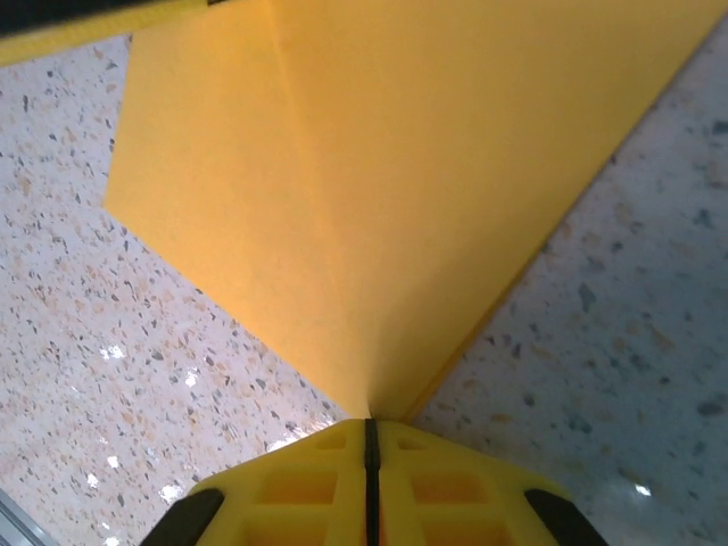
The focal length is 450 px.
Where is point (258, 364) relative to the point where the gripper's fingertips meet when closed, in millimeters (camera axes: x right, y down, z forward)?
(-27, -14, 13)

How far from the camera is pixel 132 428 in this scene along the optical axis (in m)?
0.14

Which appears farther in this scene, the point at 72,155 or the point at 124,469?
the point at 124,469

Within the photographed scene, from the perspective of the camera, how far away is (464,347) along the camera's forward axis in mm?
80

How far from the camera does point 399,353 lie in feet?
0.28

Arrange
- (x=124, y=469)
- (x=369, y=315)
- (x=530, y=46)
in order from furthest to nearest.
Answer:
(x=124, y=469)
(x=369, y=315)
(x=530, y=46)

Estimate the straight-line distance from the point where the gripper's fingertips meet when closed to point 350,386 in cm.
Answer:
1.3

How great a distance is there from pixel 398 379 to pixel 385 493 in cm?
2.8

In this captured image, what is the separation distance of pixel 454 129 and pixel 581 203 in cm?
2.2

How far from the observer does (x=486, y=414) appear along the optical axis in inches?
3.23

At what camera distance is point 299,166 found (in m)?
0.08

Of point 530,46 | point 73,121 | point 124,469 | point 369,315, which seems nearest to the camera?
point 530,46

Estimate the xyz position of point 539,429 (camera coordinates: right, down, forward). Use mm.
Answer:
(31, 27, 78)

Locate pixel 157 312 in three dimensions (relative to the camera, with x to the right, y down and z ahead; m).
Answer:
(-0.055, 0.009, 0.118)

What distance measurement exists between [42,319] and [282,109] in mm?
122

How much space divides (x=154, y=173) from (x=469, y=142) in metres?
0.07

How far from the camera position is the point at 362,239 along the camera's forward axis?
82 mm

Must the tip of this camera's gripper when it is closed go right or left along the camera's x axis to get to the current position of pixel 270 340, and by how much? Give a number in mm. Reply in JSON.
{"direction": "left", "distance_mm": 23}

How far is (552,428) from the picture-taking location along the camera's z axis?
77 millimetres

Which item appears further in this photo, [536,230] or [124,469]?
[124,469]

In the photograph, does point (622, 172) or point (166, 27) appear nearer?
point (622, 172)

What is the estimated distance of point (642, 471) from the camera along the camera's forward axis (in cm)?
7.2

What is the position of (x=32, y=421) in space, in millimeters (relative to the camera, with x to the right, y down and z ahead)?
(-131, 56, 173)

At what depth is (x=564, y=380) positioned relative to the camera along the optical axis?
74 mm

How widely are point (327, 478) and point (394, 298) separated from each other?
33mm

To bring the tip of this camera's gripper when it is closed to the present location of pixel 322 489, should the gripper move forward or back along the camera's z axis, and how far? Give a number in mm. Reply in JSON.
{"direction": "back", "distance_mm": 23}

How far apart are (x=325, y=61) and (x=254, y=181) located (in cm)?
2.8
